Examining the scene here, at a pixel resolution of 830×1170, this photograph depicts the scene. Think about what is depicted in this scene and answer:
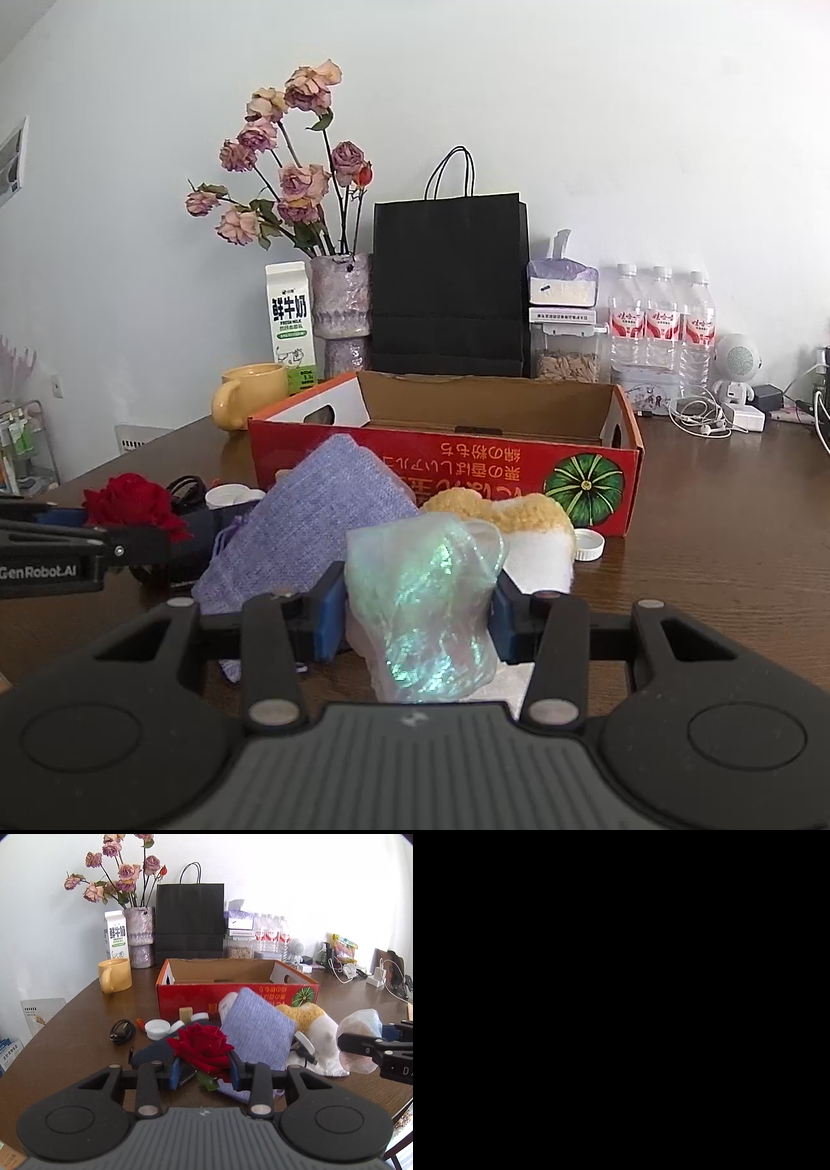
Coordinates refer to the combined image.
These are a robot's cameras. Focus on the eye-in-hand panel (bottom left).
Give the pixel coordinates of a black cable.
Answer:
(122,1031)

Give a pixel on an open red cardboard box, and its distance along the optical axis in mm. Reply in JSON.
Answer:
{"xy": [223, 989], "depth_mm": 328}

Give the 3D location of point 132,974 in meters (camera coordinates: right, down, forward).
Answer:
(-0.258, -0.112, 0.640)

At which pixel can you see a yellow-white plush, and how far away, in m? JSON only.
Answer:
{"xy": [312, 1022], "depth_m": 0.257}

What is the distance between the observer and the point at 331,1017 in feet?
1.223

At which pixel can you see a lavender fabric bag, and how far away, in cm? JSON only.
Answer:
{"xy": [258, 1033], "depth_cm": 23.4}

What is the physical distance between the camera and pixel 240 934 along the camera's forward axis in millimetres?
649

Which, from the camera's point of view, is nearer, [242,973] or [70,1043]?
[70,1043]

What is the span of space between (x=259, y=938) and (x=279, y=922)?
136 mm

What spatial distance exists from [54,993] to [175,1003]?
0.916 m

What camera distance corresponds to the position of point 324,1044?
22.3 centimetres

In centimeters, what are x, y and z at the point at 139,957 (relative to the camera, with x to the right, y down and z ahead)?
(-25.6, -18.8, 69.4)

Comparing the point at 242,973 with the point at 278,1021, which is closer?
the point at 278,1021

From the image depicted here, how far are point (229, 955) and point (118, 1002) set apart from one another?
1.487 feet

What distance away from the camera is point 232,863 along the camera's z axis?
0.651 metres

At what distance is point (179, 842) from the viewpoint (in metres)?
0.590

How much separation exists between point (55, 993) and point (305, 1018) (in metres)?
1.109

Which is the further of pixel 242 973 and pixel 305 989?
pixel 242 973

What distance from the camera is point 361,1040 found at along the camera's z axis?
12.9 centimetres

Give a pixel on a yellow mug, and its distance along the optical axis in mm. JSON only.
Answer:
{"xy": [115, 975], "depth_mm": 461}

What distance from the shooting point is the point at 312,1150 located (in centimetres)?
3.6

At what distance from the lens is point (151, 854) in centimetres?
60.2
